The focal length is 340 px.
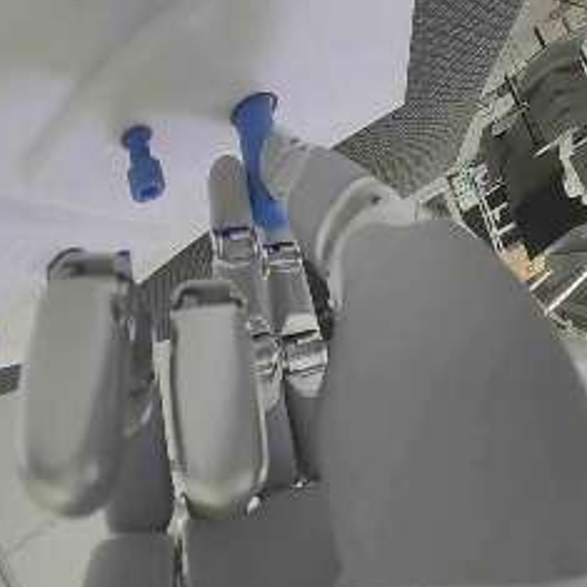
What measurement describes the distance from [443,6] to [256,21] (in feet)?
0.331

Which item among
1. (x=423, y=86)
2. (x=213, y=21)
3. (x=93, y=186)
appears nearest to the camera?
(x=213, y=21)

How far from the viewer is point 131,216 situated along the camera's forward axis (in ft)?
0.555

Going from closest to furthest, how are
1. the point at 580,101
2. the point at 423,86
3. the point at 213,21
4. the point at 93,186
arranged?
1. the point at 213,21
2. the point at 93,186
3. the point at 423,86
4. the point at 580,101

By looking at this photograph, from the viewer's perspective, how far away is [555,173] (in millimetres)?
2118

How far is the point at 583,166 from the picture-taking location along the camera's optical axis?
5.779 feet

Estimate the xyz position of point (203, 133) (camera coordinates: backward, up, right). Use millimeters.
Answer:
(-141, 56, -41)

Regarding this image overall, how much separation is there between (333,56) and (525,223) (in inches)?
113.25

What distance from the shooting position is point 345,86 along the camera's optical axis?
0.162 m

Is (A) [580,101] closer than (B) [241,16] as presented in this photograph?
No

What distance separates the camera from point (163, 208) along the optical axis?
182mm

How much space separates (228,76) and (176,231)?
0.117m

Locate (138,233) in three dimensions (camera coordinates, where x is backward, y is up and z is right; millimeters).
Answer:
(-190, 27, -92)

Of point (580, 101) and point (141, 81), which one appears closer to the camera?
point (141, 81)

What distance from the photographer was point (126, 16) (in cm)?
7.5

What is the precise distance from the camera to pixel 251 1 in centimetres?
9.0

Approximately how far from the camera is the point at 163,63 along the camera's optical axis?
97 mm

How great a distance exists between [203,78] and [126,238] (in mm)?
106

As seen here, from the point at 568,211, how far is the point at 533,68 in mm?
1528

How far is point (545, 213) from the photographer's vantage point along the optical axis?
2245 mm

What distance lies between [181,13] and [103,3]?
0.91 inches

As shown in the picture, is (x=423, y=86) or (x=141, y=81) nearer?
(x=141, y=81)

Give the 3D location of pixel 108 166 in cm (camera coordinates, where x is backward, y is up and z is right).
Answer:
(-12.6, 4.0, -7.7)
